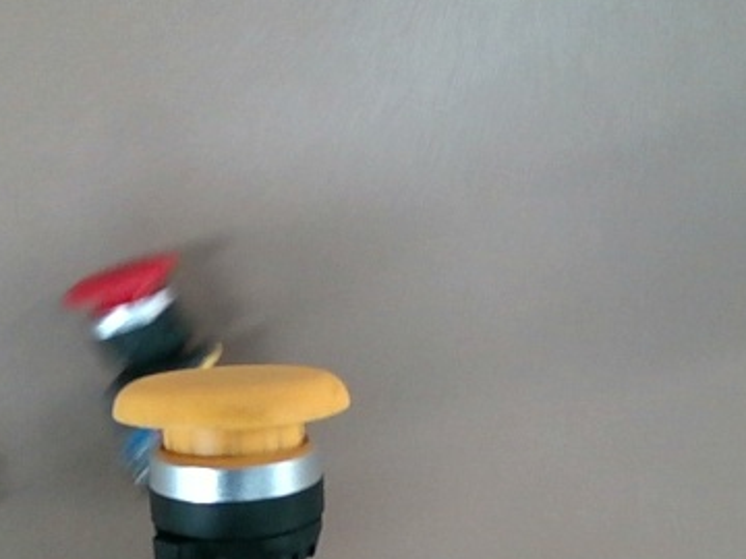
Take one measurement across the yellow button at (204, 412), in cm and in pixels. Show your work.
True size: about 4.0 cm
Edges: (115, 412), (338, 412)
Size in pixels = 338 - 115 = 223 px
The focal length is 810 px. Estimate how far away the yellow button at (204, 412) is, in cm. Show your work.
Distance from the camera = focal length * true size / size in pixels = 810 * 4.0 / 223 = 14.5 cm
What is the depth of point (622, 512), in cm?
32.9
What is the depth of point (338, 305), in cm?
30.7
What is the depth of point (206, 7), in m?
0.280
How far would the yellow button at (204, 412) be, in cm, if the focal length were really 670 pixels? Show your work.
Distance from the camera = focal length * true size / size in pixels = 670 * 4.0 / 223 = 12.0 cm
